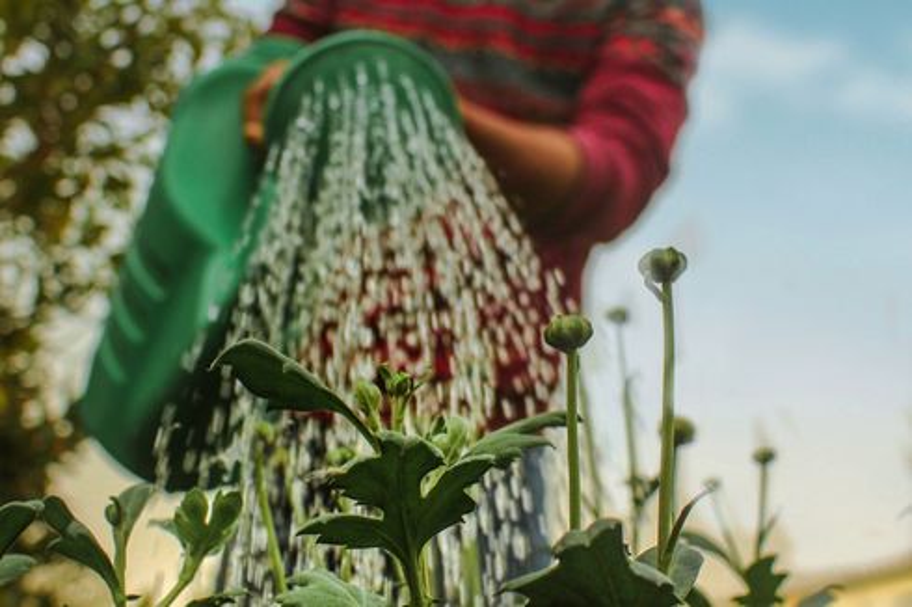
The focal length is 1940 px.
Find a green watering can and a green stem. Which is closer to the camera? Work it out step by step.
Green watering can: pixel (205, 242), depth ≈ 159.8 cm
Green stem: pixel (667, 432), depth ≈ 70.0 cm
Depths: 70.0 < 159.8
Closer: green stem
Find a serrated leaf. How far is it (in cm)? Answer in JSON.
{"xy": [401, 496], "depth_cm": 68.9}
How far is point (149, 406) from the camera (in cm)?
154.7
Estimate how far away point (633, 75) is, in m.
1.809
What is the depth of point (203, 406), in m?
1.490
